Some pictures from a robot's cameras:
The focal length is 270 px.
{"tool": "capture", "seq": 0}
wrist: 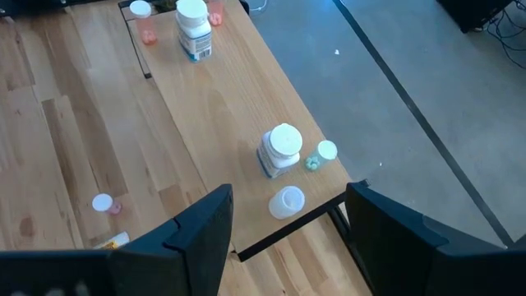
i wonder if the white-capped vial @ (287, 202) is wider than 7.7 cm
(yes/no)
no
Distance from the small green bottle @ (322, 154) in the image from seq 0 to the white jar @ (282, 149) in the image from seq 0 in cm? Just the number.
6.5
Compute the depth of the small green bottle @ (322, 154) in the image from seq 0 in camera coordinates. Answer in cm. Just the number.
34.1
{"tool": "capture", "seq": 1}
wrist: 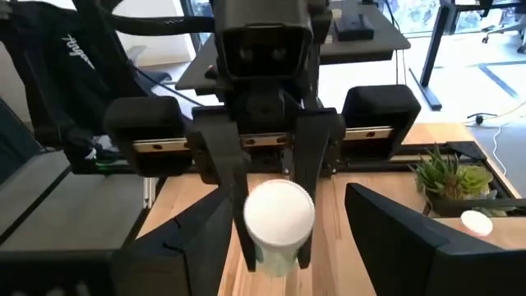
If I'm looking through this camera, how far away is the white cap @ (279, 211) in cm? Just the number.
9.3
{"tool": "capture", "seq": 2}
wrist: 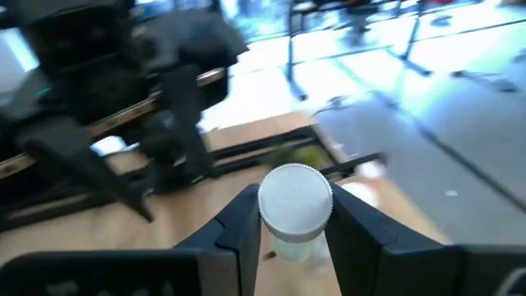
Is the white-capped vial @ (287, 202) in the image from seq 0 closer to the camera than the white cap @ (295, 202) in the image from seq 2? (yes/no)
no
